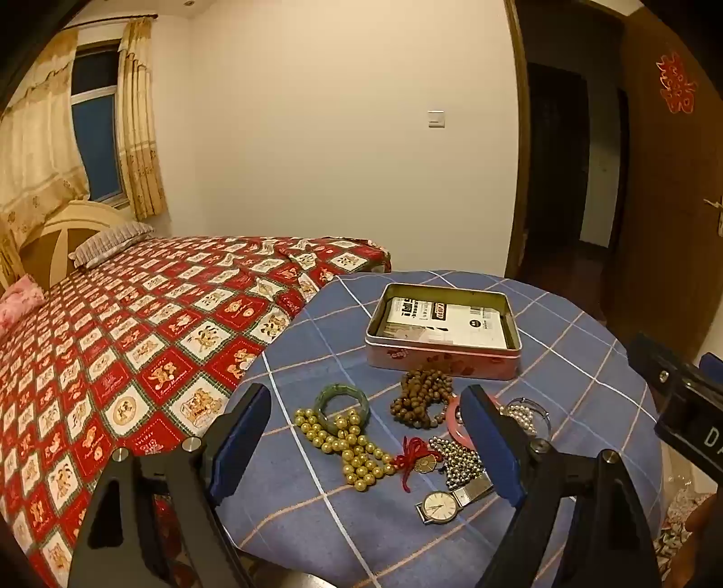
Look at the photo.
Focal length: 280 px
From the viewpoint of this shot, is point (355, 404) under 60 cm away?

yes

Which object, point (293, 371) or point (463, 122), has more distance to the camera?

point (463, 122)

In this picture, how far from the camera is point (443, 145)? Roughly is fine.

124 cm

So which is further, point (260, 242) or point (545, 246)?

point (545, 246)

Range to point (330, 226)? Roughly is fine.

173 cm

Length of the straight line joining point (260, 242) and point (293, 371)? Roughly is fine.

63 cm

